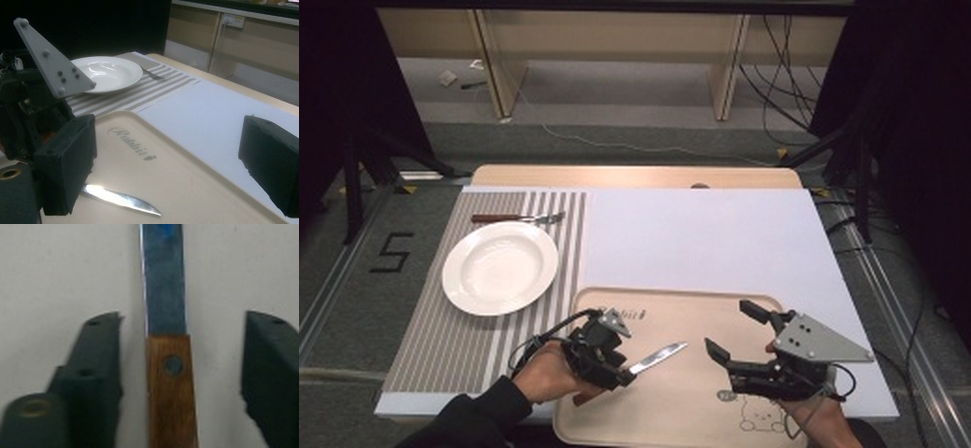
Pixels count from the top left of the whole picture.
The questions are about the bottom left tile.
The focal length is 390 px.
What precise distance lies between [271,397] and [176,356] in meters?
0.026

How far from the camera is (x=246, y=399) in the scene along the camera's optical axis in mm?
97

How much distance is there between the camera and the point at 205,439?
0.121 m

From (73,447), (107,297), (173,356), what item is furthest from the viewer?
(107,297)

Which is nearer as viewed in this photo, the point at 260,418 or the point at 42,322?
the point at 260,418

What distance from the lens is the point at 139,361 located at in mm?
102

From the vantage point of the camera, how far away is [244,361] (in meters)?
0.099

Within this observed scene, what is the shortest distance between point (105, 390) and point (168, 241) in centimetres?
6.2

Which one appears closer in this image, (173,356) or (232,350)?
(173,356)

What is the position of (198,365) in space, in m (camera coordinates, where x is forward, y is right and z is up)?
(0.125, 0.016, -0.009)

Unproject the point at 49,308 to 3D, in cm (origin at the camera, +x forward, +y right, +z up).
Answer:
(11.9, -3.1, 0.9)

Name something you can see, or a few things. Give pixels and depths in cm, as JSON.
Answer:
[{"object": "wooden-handled table knife", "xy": [171, 370], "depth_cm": 9.8}]

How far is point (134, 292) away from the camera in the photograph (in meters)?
0.121

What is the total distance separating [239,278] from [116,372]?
0.217 feet

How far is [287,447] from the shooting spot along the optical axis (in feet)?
0.251

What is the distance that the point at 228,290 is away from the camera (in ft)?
0.430

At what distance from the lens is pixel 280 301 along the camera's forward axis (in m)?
0.135

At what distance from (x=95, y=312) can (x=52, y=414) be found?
58mm
